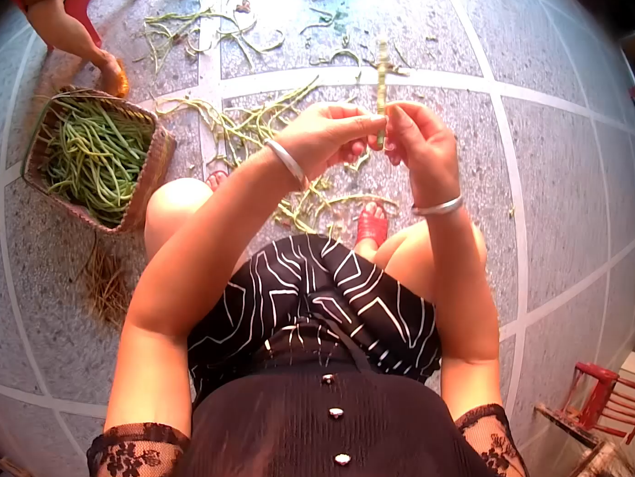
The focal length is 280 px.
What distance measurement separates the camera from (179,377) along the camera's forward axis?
21.3cm

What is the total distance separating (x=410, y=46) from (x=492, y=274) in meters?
0.857

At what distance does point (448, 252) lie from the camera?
0.272 m

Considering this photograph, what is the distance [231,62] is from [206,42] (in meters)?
0.127

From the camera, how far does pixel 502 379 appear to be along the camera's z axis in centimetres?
90.6

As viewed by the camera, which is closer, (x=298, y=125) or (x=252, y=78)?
(x=298, y=125)

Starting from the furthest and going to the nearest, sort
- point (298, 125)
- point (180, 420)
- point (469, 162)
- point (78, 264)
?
1. point (469, 162)
2. point (78, 264)
3. point (298, 125)
4. point (180, 420)

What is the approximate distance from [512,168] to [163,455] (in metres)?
1.192

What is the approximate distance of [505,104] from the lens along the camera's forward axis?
2.772ft

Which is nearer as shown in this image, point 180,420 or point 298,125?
point 180,420

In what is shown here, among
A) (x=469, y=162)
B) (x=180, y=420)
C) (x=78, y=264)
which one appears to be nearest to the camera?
(x=180, y=420)

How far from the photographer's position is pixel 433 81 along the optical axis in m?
0.790

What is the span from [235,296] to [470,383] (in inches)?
11.78

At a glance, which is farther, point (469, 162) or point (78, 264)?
point (469, 162)

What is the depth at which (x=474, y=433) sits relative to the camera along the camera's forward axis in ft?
0.617

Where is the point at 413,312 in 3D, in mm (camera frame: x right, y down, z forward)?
(127, 98, 347)

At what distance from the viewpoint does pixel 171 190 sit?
11.03 inches

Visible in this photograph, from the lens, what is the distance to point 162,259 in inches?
8.82

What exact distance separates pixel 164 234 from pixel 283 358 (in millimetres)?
212

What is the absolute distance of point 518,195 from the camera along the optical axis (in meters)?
0.867

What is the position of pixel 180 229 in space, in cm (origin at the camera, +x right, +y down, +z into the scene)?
(-12.4, -0.8, 23.3)

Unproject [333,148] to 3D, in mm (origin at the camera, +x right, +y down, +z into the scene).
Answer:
(14, -82, 245)

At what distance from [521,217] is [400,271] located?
85.3 centimetres
